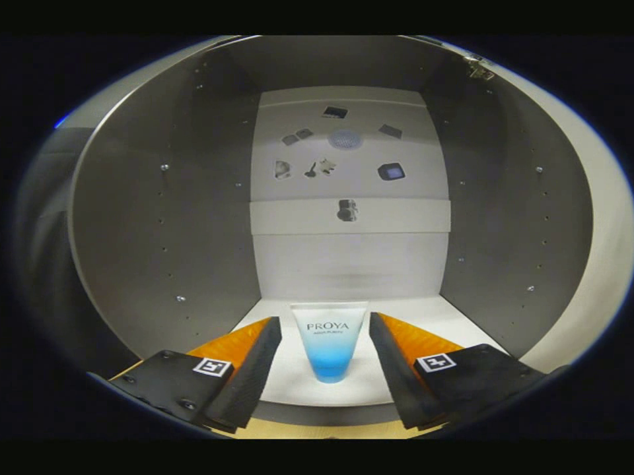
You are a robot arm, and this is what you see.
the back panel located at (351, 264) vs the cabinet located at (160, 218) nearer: cabinet
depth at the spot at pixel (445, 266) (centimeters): 39
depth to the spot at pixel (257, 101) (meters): 0.40
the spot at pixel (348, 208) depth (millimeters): 396
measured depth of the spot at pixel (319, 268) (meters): 0.42
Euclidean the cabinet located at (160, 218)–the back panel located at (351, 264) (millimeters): 335
